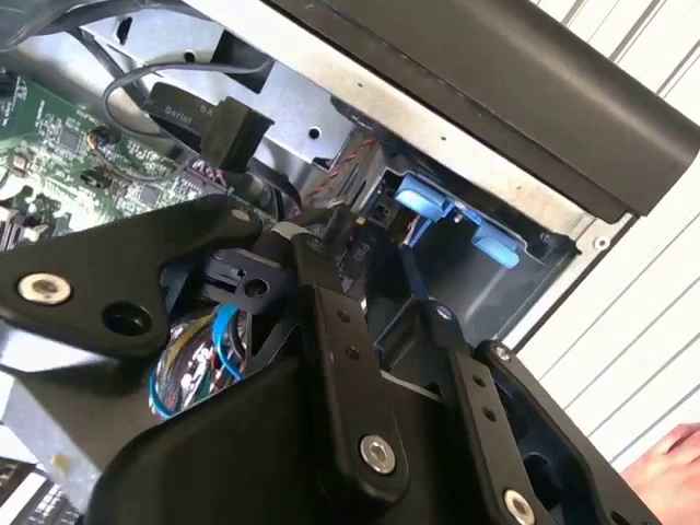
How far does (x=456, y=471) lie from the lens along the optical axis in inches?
3.01

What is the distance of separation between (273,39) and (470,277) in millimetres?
139

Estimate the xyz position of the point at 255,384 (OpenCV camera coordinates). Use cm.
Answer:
(-1.6, 2.2, 7.6)

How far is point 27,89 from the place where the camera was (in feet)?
0.87

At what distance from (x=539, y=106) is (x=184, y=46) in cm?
14.5

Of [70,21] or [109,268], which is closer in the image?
[109,268]

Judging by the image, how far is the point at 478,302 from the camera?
0.19 meters

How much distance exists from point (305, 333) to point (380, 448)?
30 mm

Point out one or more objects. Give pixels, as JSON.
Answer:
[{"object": "black cable connector", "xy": [209, 121]}]

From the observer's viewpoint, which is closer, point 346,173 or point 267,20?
point 267,20

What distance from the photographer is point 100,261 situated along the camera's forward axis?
75 millimetres

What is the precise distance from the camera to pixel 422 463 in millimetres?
76

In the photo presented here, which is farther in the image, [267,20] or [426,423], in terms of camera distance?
[267,20]

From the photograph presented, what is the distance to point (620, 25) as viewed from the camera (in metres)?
0.26

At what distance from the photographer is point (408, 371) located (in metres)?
0.11

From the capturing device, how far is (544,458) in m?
0.10

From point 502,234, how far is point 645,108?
0.06 metres

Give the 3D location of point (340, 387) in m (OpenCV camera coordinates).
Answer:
(-0.001, 0.022, 0.074)
